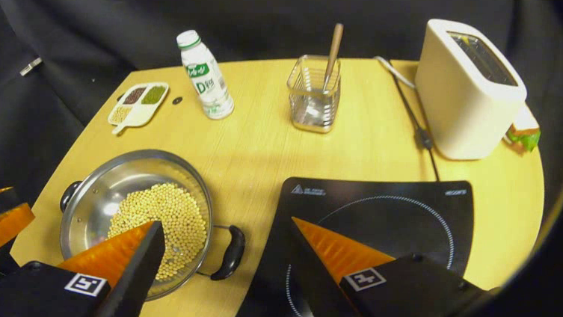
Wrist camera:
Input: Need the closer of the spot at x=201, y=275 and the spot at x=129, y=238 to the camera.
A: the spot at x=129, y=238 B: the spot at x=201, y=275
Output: A
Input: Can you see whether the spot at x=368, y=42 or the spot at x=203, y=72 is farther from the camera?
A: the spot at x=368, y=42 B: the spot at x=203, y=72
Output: A
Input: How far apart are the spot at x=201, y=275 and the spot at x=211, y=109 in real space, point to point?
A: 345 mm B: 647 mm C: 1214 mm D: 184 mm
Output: A
